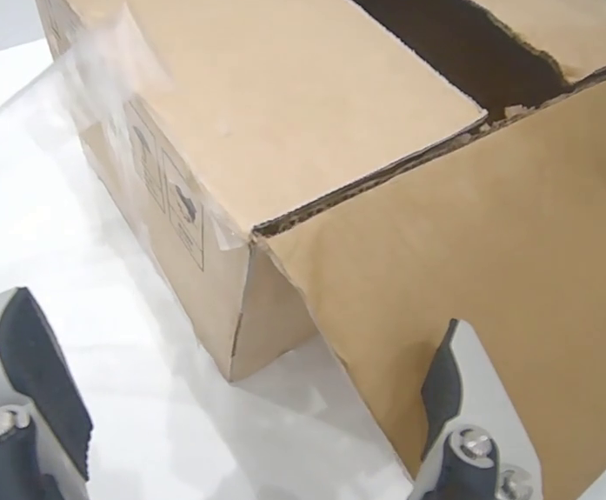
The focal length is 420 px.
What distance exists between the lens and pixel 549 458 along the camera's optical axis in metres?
0.138

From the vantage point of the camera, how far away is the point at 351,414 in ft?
0.876

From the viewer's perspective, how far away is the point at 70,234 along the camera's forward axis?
297mm

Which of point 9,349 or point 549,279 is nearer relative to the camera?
point 9,349

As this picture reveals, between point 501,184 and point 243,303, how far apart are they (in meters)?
0.108

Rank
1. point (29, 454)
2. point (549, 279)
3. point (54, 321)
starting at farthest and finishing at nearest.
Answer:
point (54, 321)
point (549, 279)
point (29, 454)

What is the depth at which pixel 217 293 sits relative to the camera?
188 mm

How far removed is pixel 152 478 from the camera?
21.9 cm

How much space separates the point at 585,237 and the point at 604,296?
0.024 metres

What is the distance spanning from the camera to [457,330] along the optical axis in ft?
0.398

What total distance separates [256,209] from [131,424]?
6.92 inches

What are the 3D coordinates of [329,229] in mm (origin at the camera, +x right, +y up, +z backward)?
(8, 7, -141)

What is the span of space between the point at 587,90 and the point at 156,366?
0.893 feet

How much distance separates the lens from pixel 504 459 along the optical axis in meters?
0.087

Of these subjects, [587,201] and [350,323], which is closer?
[350,323]

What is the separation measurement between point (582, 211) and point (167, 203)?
172 millimetres

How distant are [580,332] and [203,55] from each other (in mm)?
180

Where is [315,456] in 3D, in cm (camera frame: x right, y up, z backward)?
(0.9, -12.8, -24.7)

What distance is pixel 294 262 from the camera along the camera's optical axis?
0.433 feet

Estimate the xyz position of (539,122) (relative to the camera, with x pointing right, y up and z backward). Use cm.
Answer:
(9.7, 5.2, -19.1)

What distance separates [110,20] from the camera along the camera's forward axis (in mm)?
182

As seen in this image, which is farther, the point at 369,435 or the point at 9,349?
the point at 369,435

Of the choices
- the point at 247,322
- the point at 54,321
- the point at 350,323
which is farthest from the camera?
the point at 54,321
